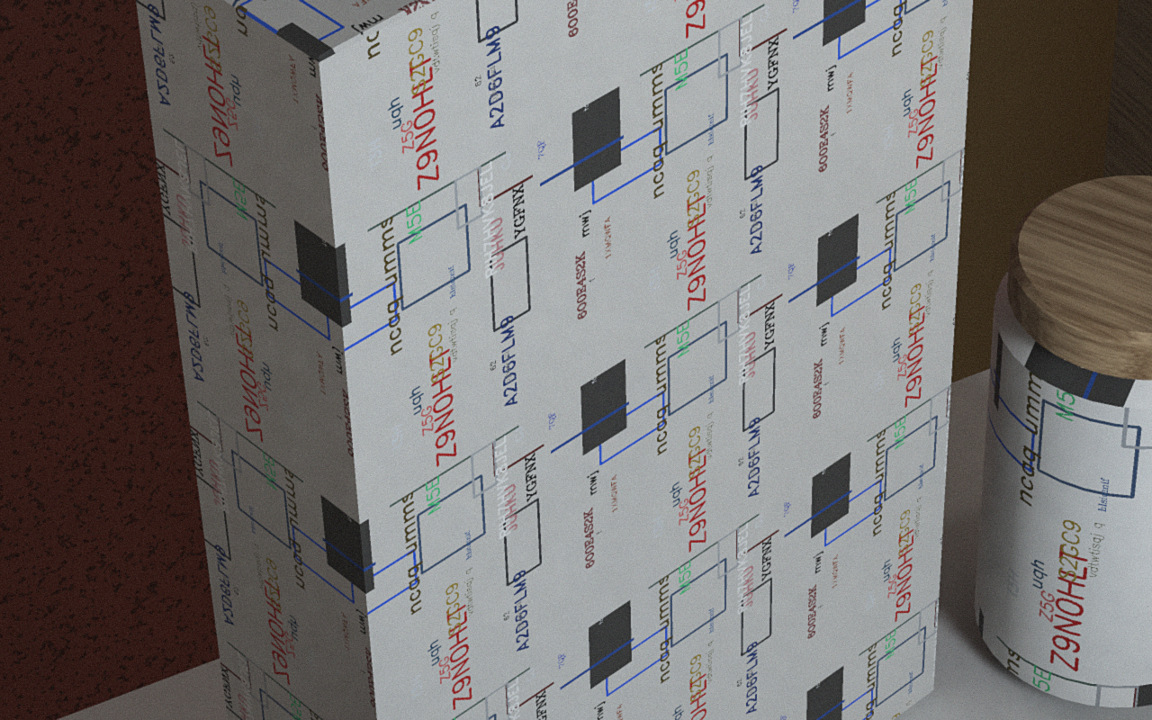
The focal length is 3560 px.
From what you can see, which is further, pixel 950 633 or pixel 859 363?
pixel 950 633

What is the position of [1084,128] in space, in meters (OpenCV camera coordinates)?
(0.267, -0.122, 1.872)

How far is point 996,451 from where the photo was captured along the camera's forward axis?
2.973ft

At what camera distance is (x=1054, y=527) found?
35.34 inches

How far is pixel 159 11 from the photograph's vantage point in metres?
0.696

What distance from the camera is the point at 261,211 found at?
2.307ft

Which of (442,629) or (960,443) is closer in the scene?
(442,629)

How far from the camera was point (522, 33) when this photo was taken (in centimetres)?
69.6

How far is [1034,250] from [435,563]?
19.9 centimetres

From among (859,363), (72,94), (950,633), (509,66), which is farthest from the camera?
(72,94)

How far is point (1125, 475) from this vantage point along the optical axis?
878 mm

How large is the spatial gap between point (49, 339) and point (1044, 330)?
1.368 feet

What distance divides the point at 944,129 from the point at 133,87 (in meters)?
0.383

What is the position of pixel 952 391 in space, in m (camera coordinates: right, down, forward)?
(0.110, 0.009, 1.037)

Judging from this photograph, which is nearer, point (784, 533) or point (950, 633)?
point (784, 533)

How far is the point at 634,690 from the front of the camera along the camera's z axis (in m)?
0.840

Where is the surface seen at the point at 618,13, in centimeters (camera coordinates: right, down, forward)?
(0.9, -7.0, 71.4)

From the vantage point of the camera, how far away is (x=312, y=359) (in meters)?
0.716

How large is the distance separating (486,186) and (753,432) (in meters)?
0.136

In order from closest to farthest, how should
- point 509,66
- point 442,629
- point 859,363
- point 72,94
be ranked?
point 509,66, point 442,629, point 859,363, point 72,94

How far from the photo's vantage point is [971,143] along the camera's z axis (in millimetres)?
1771

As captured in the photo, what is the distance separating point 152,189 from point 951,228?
38.7cm

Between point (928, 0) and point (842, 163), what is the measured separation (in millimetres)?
41
